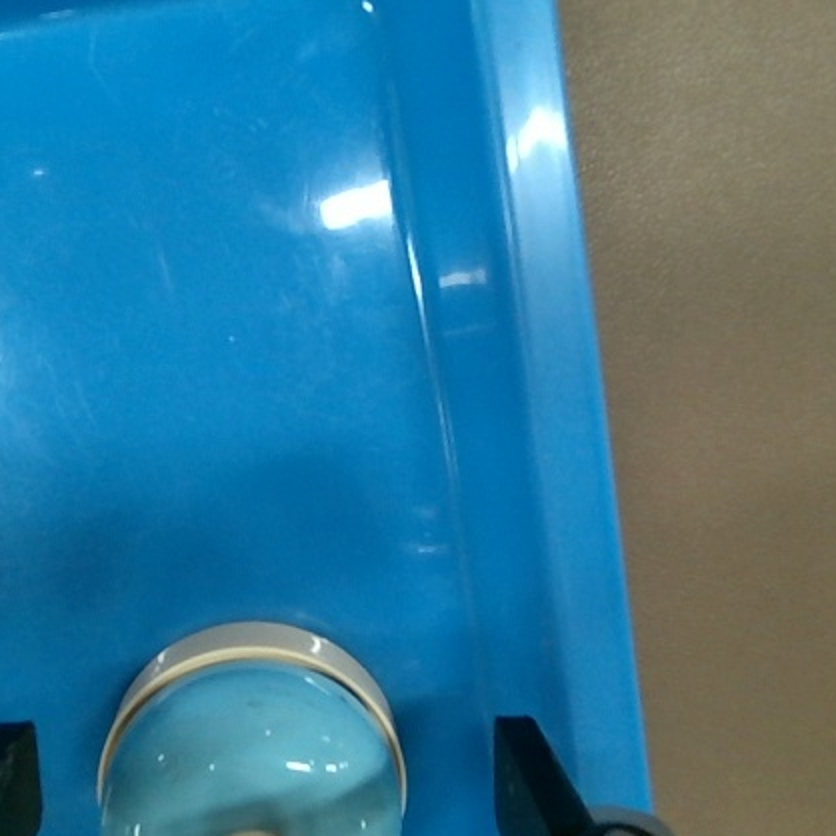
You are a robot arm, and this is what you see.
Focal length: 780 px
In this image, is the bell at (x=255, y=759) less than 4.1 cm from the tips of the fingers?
Yes.
